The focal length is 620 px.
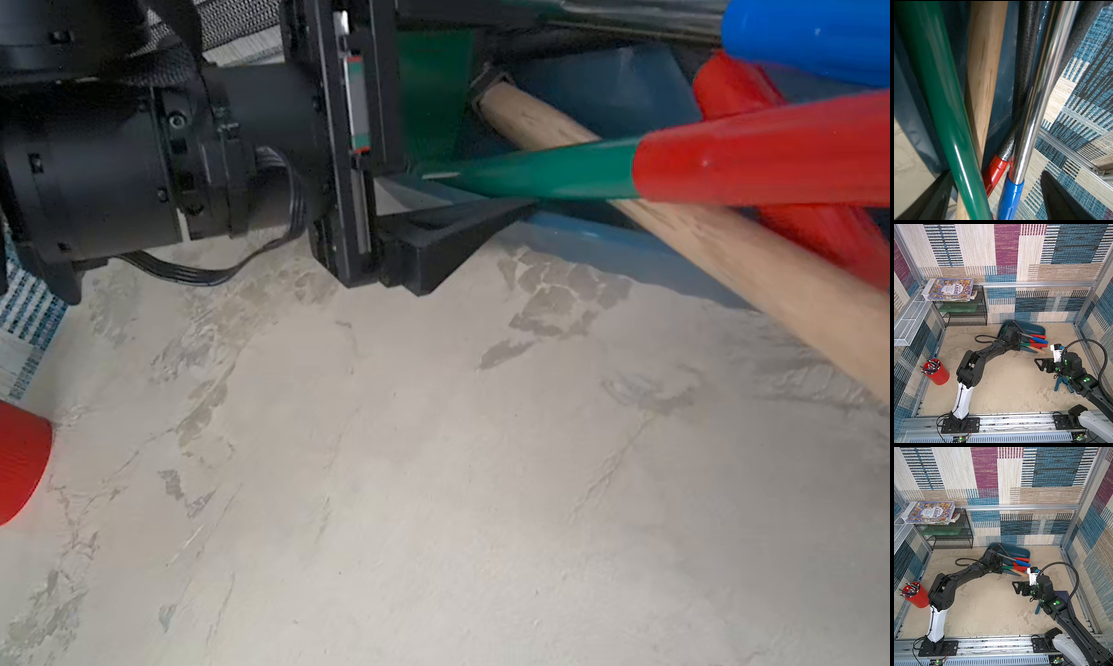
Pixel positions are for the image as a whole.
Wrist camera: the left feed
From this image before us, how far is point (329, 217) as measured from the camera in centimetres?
25.0

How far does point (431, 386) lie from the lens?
0.390 meters

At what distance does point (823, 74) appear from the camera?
0.702ft

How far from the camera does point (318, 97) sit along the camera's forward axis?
0.728 feet

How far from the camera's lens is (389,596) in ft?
1.104

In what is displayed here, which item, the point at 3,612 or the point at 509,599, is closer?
the point at 509,599

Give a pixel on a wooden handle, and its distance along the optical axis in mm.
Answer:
[777, 293], 195 mm

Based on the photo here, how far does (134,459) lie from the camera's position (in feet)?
1.667

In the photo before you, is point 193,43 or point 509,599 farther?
point 509,599

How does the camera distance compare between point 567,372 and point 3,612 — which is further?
point 3,612

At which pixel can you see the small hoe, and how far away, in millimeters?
(854,148), 157 millimeters

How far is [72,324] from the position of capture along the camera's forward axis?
683 millimetres

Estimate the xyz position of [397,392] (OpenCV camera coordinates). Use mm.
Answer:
(-32, 37, 400)

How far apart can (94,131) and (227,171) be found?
41 mm

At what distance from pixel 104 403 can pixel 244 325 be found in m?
0.180

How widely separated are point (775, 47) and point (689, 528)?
0.593ft

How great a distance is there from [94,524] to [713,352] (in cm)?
48.1

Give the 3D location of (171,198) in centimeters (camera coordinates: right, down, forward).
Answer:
(-9.2, -4.2, 20.5)

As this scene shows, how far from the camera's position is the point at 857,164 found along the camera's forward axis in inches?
6.15
